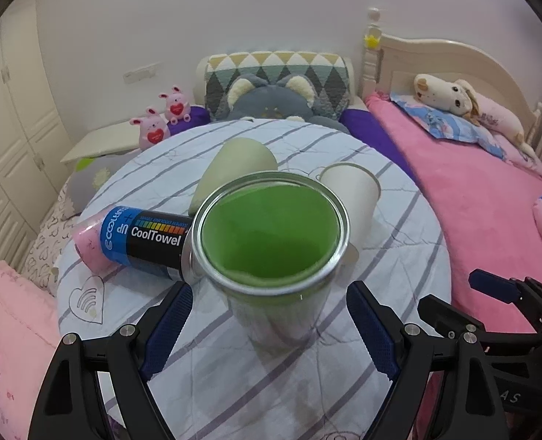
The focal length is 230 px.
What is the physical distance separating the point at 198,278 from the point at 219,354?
0.244ft

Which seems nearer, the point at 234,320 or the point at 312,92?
the point at 234,320

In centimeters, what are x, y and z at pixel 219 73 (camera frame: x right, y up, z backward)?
(-23.2, 67.1, -86.3)

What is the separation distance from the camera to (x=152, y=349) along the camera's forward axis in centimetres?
6.5

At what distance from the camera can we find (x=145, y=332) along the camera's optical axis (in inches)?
2.68

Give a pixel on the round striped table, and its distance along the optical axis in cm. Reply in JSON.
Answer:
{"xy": [394, 275], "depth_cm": 20.6}

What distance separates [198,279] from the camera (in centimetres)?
20.5

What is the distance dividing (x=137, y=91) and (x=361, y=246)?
1500 mm

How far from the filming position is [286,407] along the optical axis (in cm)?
13.3

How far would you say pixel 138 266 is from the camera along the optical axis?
18.7 centimetres

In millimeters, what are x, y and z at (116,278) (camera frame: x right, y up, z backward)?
(-178, -68, -210)

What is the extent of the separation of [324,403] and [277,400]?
3.9 centimetres

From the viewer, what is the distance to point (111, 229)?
0.185m

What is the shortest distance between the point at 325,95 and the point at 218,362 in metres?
1.011

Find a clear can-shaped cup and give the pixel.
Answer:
(273,246)

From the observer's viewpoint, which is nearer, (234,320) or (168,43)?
(234,320)

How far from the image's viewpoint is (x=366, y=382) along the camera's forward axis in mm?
140

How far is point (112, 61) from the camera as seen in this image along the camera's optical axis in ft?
2.850

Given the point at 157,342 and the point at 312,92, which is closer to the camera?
the point at 157,342

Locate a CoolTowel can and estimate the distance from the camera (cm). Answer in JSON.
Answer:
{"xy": [145, 238], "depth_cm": 18.0}
